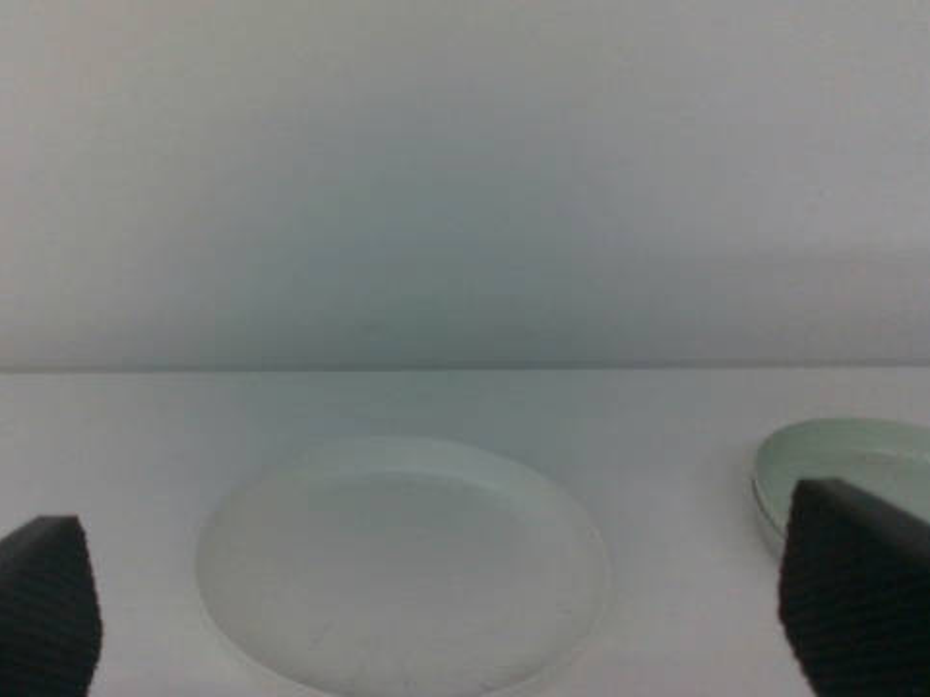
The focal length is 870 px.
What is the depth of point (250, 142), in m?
0.578
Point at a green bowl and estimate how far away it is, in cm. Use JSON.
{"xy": [896, 465], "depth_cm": 50.8}
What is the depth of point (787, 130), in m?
0.608
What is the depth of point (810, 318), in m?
0.677
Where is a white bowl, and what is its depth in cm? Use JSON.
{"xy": [402, 562], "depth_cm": 41.1}
